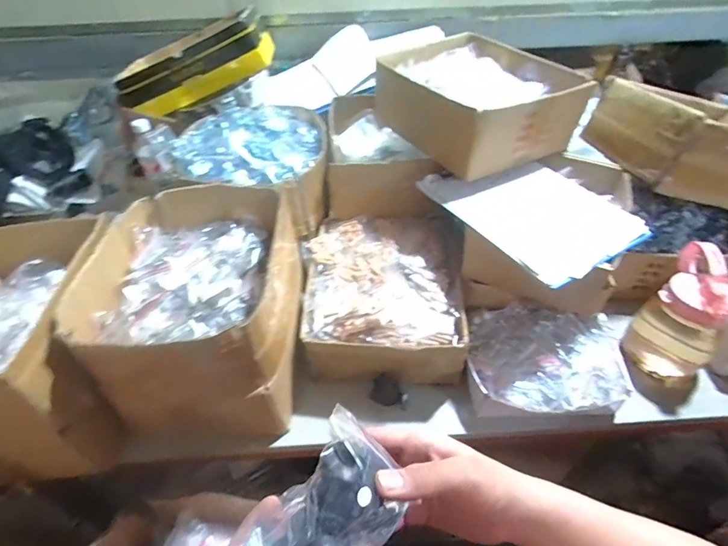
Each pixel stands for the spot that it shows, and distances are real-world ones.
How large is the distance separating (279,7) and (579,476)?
1.610 m

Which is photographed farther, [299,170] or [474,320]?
[299,170]

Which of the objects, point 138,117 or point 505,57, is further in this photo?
point 138,117

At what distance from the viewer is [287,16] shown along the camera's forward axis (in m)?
1.113

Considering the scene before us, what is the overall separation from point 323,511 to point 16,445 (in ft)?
1.542

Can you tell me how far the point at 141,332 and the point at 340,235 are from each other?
364mm

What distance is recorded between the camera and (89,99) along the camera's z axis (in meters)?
1.183

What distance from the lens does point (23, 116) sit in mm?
1195

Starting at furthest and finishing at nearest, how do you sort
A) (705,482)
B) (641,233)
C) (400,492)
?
1. (705,482)
2. (641,233)
3. (400,492)

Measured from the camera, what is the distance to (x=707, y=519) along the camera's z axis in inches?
42.00

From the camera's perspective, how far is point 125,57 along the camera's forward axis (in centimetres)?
118.4

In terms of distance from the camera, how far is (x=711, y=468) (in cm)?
105.3

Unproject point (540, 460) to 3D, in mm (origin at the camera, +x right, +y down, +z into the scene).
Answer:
(532, 566, 1240)

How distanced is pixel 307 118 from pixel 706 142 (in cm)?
73.6

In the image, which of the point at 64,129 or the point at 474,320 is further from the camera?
the point at 64,129

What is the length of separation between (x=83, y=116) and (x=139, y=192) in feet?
1.067

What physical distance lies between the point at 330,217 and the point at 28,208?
88.1cm

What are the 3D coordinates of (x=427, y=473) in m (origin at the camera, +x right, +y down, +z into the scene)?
(0.044, 0.139, 0.286)

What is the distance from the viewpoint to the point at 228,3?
3.574 feet

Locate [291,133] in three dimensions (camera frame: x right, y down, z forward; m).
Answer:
(-0.149, -0.286, 0.842)

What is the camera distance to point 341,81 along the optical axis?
1031mm

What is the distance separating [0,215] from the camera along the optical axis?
3.553 feet

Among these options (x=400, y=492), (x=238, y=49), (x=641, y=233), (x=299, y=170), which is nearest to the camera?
(x=400, y=492)
